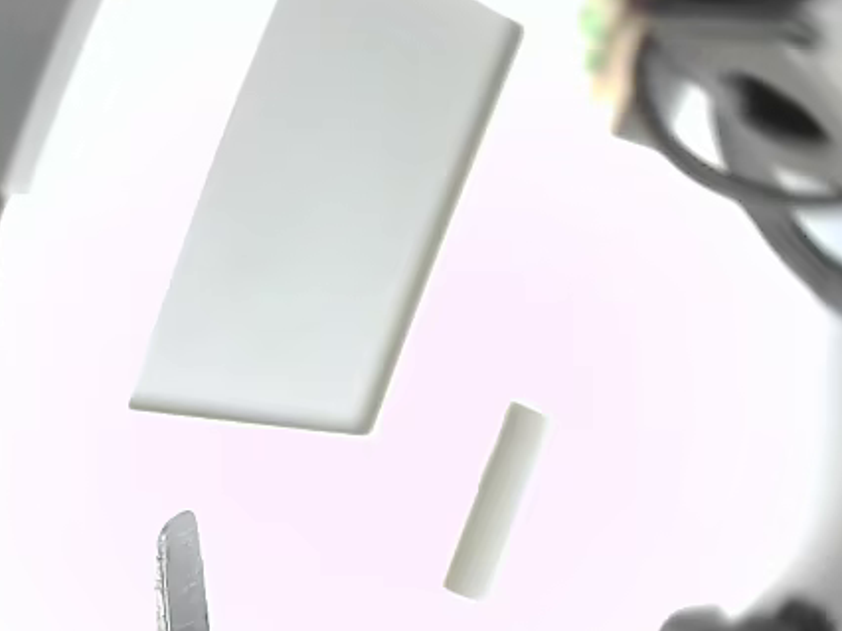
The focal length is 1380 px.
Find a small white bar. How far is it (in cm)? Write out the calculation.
Position in the image: (497, 501)
Opposite edges: (462, 596), (531, 409)
Size in the image = √((531 - 462)² + (596 - 409)²) = 199 px
Real size ≈ 5.4 cm
Depth = focal length × real size / size in the image = 1380 × 5.4 / 199 = 37.4 cm
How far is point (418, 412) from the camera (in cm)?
33.8
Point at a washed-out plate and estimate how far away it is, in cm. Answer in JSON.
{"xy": [327, 200], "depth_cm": 28.8}
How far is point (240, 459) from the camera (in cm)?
29.9
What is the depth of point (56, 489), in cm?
25.6
